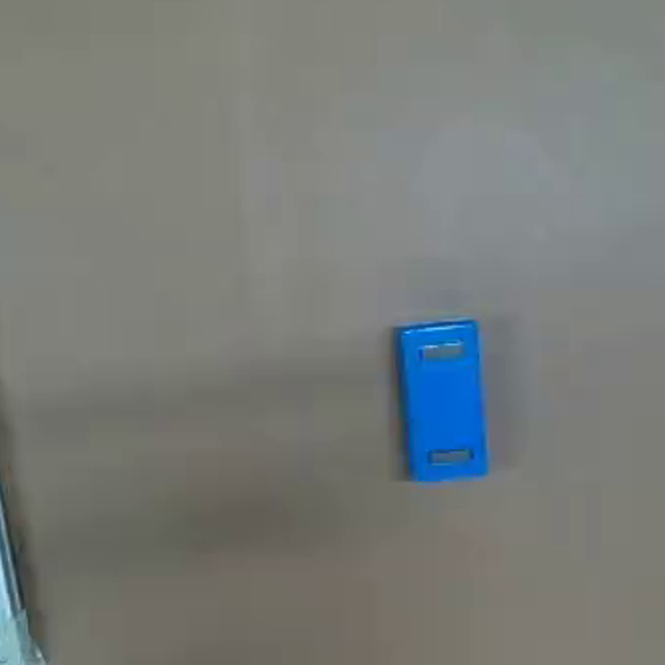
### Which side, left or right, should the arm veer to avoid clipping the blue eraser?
Left.

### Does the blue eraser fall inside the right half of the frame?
Yes.

